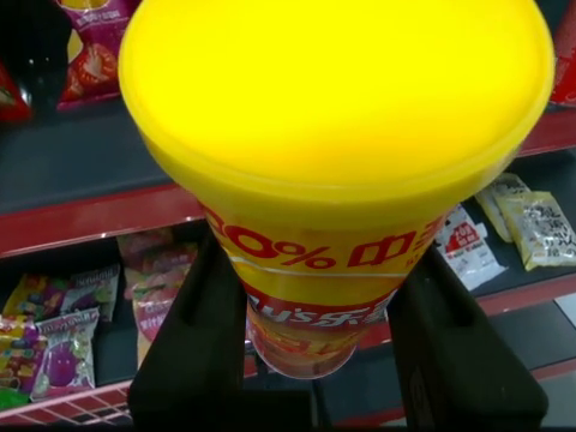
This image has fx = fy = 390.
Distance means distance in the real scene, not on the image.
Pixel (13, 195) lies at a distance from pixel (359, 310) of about 0.39 m.
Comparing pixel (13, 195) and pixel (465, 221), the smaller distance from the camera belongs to pixel (13, 195).
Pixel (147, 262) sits 0.80 m from the camera.
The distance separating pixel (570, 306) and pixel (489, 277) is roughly 0.84 m.
